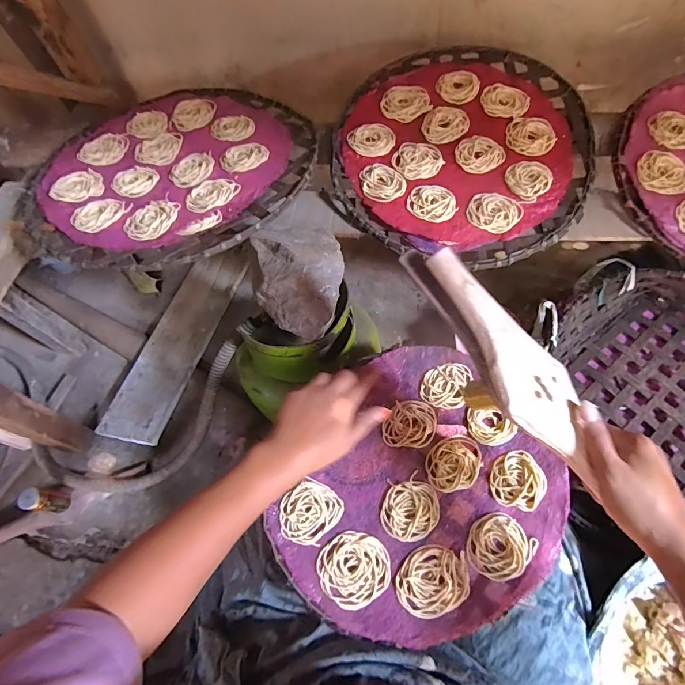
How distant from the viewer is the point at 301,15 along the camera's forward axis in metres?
0.80

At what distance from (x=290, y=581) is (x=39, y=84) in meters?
0.86

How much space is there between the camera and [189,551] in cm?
37.4

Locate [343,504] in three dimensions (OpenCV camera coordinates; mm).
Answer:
(3, 192, 478)

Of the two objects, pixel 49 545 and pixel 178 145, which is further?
pixel 49 545

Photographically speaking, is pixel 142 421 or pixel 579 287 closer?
pixel 579 287

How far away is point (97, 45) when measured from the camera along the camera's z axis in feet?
3.02

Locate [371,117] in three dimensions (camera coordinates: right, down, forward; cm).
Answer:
(4.9, -36.3, 65.4)

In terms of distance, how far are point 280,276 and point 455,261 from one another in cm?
25.3

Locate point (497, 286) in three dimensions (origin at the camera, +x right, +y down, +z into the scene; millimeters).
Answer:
(370, -132, 931)

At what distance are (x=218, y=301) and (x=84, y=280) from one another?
0.42 m

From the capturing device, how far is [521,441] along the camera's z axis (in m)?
0.49

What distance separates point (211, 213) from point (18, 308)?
51.9cm

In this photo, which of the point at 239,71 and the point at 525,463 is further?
the point at 239,71

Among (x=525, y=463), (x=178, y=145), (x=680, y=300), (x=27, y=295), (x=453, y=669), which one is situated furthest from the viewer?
(x=27, y=295)

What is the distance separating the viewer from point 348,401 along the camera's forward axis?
1.498 ft

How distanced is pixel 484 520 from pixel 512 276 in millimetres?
658

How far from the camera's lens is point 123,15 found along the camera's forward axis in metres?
0.88

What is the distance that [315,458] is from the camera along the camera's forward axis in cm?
43.0

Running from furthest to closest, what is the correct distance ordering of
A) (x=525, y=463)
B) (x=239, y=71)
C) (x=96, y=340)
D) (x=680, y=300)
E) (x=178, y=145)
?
(x=96, y=340) → (x=239, y=71) → (x=680, y=300) → (x=178, y=145) → (x=525, y=463)

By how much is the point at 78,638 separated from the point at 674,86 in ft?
3.22

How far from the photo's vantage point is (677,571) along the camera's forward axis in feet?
0.91

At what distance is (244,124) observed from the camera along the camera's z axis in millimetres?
677
